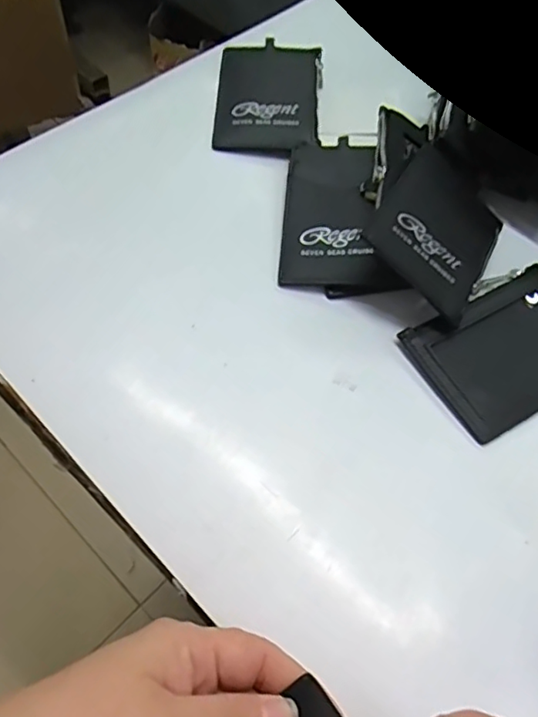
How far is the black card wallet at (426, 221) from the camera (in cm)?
34.0
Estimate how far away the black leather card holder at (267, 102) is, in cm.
41.5
